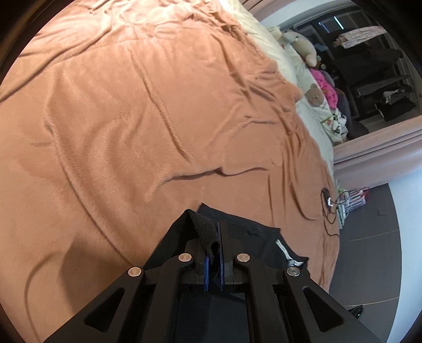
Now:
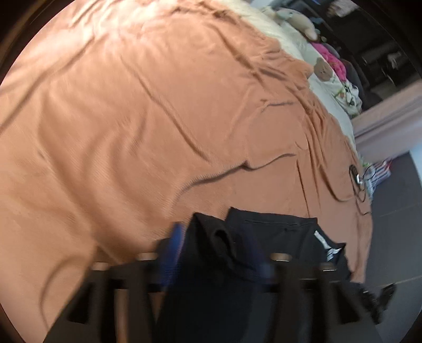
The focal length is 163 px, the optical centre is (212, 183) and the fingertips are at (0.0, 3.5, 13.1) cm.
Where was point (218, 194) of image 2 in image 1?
[193, 190]
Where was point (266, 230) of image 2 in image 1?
[231, 229]
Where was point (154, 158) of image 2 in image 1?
[144, 150]
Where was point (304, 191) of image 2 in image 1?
[271, 203]
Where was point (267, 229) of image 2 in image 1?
[232, 228]
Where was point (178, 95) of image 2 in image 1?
[174, 100]
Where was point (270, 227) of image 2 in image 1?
[234, 227]
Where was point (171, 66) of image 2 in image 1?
[173, 73]
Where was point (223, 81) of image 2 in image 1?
[215, 94]
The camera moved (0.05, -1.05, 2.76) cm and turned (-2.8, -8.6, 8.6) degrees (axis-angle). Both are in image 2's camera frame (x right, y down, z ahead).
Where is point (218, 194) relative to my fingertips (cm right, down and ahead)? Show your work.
Match in image 1: (193, 190)
Lens distortion: small
Without the rotation = (193, 190) rotated by (2.8, 8.6, -8.6) degrees = (218, 183)
Disparity in y = 183 - 194 = -11 px
Pixels from centre = 183 - 183 = 0 px
Depth = (focal length × move down - pixels from centre × move ahead) / disparity = (163 × (-1.05) - 0 × 2.76) / (-11) = (-171.15 - 0) / (-11) = -171.15 / (-11) = 15.6 cm
Right of the camera = (x - centre x) × depth / focal length = (218 - 212) × 15.6 / 163 = 0.6 cm
Down from the camera = (y - centre y) × depth / focal length = (194 - 183) × 15.6 / 163 = 1.1 cm
Offset = (right, down, depth) - fingertips = (0.6, 1.1, 15.6) - (0.0, 3.5, 13.1) = (0.6, -2.4, 2.5) cm
Between the fingers? no
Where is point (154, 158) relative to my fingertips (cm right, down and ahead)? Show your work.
Match in image 1: (144, 150)
Lens distortion: too large to triangulate
Depth by eye ≈ 14.0 cm
Right of the camera ≈ -5.3 cm
Down from the camera ≈ -2.3 cm
Offset = (right, down, depth) - fingertips = (-5.3, -2.3, 14.0) - (0.0, 3.5, 13.1) = (-5.3, -5.8, 0.9) cm
Between the fingers? no
